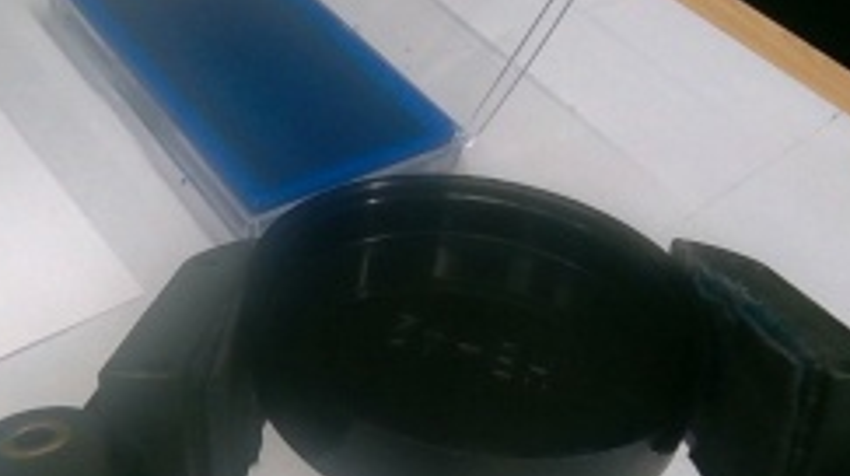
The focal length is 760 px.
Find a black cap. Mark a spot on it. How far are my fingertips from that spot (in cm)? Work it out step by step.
Where the fingertips would meet: pixel (464, 320), depth: about 11.2 cm
Black cap: pixel (470, 365), depth: about 8.2 cm
Ahead = object depth - fingertip depth = 8.2 - 11.2 = -3.0 cm
Right of the fingertips: about -0.2 cm
Down from the fingertips: about 0.3 cm
Distance = sqrt(ahead^2 + right^2 + down^2) = sqrt((-3.0)^2 + (-0.2)^2 + 0.3^2) = 3.0 cm
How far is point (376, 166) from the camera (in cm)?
24.1
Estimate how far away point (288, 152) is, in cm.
23.6
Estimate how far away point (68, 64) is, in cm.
26.1
